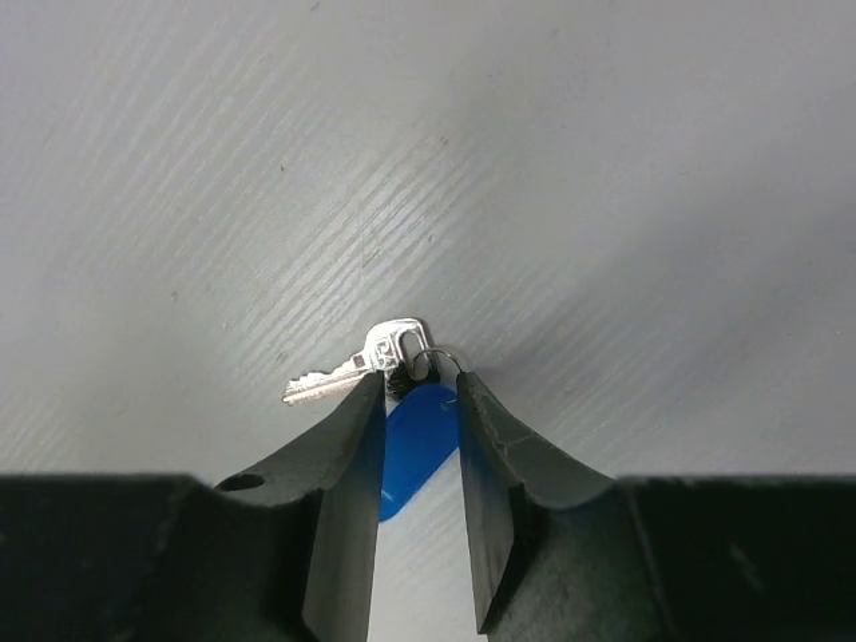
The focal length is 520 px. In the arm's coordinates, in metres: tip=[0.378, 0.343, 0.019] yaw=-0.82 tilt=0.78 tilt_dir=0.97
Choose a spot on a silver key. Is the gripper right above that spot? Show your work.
Silver key: at (351, 361)
Going straight down, the gripper lands at: (428, 374)
Error right in the image: about -0.024 m
Error up in the image: about 0.003 m
Image right, in the arm's axes = (cos(yaw), sin(yaw)) = (cos(-0.82), sin(-0.82)) = (0.682, -0.731)
Image up, in the arm's axes = (-sin(yaw), cos(yaw)) = (0.731, 0.682)
Move = error right * image right + error up * image up = -0.024 * (0.682, -0.731) + 0.003 * (0.731, 0.682) = (-0.014, 0.020) m
New position = tip + move = (0.378, 0.343) + (-0.014, 0.020) = (0.364, 0.363) m
Length of the move = sqrt((-0.014)^2 + 0.020^2) = 0.024 m
Lined up (within 0.02 m)? 0.024 >= 0.02, so no
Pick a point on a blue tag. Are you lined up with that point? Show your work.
Blue tag: at (417, 442)
Going straight down, the gripper lands at: (428, 374)
Error right in the image: about -0.001 m
Error up in the image: about -0.019 m
Image right, in the arm's axes = (cos(yaw), sin(yaw)) = (cos(-0.82), sin(-0.82)) = (0.682, -0.731)
Image up, in the arm's axes = (-sin(yaw), cos(yaw)) = (0.731, 0.682)
Move = error right * image right + error up * image up = -0.001 * (0.682, -0.731) + (-0.019) * (0.731, 0.682) = (-0.015, -0.012) m
New position = tip + move = (0.378, 0.343) + (-0.015, -0.012) = (0.363, 0.331) m
Length of the move = sqrt((-0.015)^2 + (-0.012)^2) = 0.019 m
Lined up (within 0.02 m)? 0.019 < 0.02, so yes
